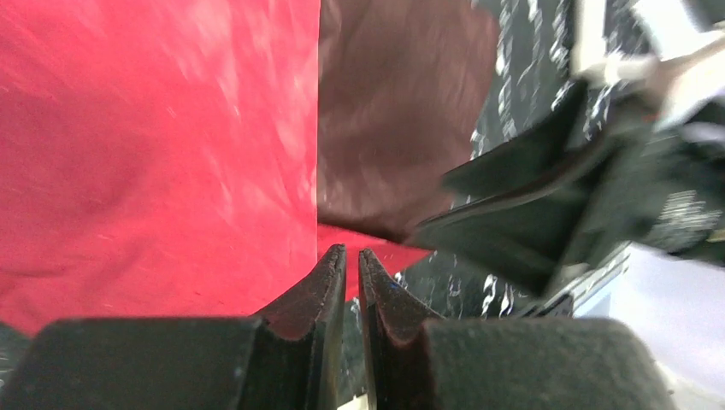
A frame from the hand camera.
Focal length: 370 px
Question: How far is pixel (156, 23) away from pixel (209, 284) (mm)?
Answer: Roughly 166 mm in a straight line.

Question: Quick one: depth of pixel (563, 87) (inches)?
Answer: Depth: 17.9 in.

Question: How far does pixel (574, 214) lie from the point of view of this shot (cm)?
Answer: Estimated at 18.0 cm.

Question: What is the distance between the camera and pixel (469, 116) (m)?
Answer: Roughly 0.377 m from the viewpoint.

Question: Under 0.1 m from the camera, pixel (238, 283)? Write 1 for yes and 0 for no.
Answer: 0

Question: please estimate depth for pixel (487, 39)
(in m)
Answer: Depth: 0.365 m.

